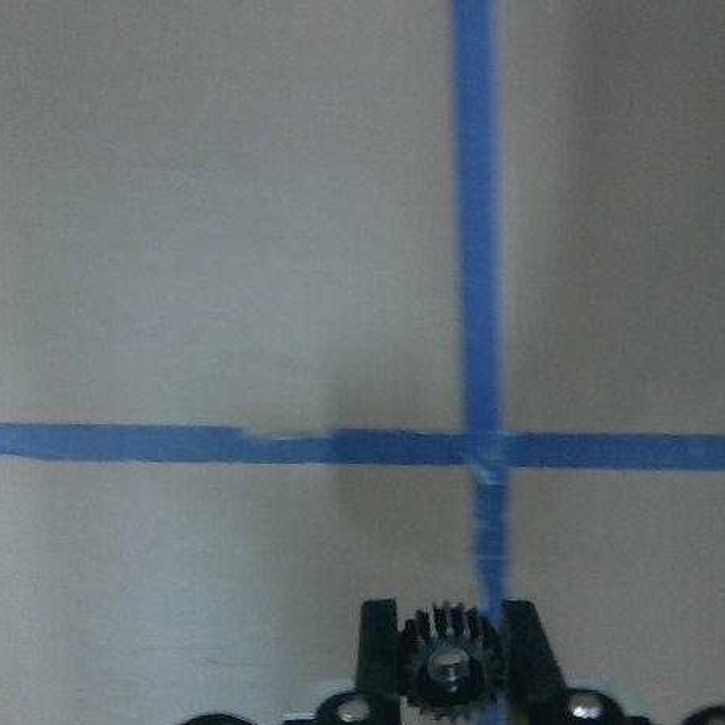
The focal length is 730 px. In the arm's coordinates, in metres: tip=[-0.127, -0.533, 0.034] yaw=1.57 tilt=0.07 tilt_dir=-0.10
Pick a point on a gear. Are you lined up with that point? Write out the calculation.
Gear: pixel (451, 652)
Spot straight below the gripper: (437, 561)
Gap right in the image ≈ 0.000 m
Gap up in the image ≈ 0.011 m, ignoring height (the point only appears below the landing spot because of the viewpoint)
Image right, in the arm's axes = (cos(yaw), sin(yaw)) = (cos(1.57), sin(1.57)) = (0.001, 1.000)
Image up, in the arm's axes = (-sin(yaw), cos(yaw)) = (-1.000, 0.001)
Move = gap right × image right + gap up × image up = 0.000 × (0.001, 1.000) + 0.011 × (-1.000, 0.001) = (-0.011, 0.000) m
Goal = tip + move = (-0.127, -0.533) + (-0.011, 0.000) = (-0.138, -0.533) m
Length of the move = √((-0.011)² + 0.000²) = 0.011 m
Lined up (within 0.02 m)? 0.011 < 0.02, so yes
